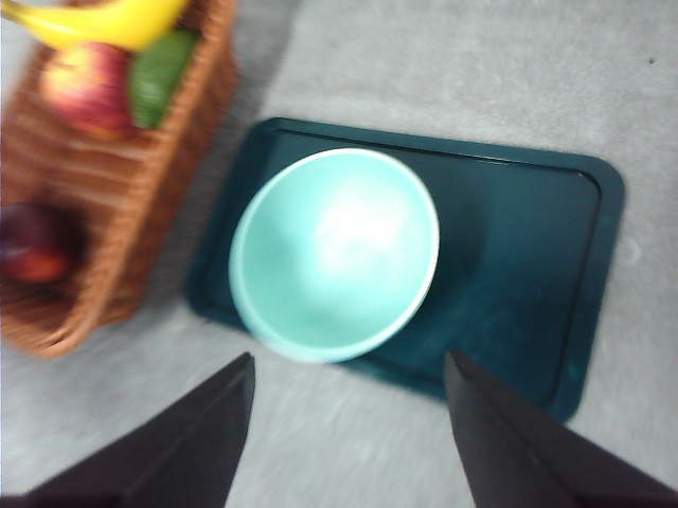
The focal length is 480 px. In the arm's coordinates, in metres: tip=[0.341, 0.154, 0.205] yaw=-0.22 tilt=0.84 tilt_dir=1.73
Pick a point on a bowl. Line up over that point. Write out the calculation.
Bowl: pixel (333, 251)
Where the gripper would land: (463, 414)
Offset right in the image ≈ -0.076 m
Offset up in the image ≈ 0.104 m
Image right, in the arm's axes = (cos(yaw), sin(yaw)) = (cos(-0.22), sin(-0.22)) = (0.976, -0.218)
Image up, in the arm's axes = (-sin(yaw), cos(yaw)) = (0.218, 0.976)
Move = offset right * image right + offset up * image up = -0.076 * (0.976, -0.218) + 0.104 * (0.218, 0.976) = (-0.052, 0.118) m
Goal = tip + move = (0.341, 0.154) + (-0.052, 0.118) = (0.289, 0.272) m
Length of the move = sqrt((-0.052)^2 + 0.118^2) = 0.129 m
Already lined up (within 0.02 m)? 0.129 >= 0.02, so no
